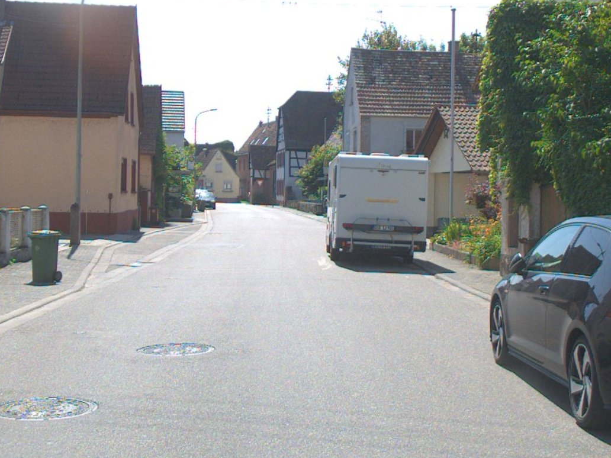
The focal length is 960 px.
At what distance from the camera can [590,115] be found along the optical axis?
1289 cm

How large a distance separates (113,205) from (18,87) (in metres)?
5.75

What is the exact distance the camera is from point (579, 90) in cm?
1361

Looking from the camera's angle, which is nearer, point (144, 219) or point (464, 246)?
point (464, 246)

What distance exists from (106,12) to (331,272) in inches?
878

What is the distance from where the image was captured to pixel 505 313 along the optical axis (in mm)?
9398

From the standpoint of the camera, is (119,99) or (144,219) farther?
(144,219)

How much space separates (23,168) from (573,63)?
88.5 feet

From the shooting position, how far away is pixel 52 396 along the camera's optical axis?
7.56 metres

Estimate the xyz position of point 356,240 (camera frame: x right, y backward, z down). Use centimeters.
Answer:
(124, -2365, 27)

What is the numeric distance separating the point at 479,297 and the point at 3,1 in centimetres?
2843

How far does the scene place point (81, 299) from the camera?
15.3 m

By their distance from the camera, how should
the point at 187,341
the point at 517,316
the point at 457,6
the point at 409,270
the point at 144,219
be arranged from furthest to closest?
1. the point at 144,219
2. the point at 457,6
3. the point at 409,270
4. the point at 187,341
5. the point at 517,316

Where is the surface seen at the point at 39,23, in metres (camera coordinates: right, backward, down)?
(-10.92, -38.56, -8.02)

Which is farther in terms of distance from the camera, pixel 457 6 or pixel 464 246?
pixel 464 246

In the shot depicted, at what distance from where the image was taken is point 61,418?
6.89 m

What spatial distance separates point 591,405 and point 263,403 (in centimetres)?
237

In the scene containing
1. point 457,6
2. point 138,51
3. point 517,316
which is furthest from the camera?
point 138,51

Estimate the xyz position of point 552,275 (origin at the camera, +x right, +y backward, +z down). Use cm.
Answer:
(199, -783, 36)

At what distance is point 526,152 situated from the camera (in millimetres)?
18640

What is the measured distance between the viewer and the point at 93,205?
120 feet

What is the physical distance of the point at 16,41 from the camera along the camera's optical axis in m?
37.9

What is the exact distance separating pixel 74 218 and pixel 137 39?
861 centimetres
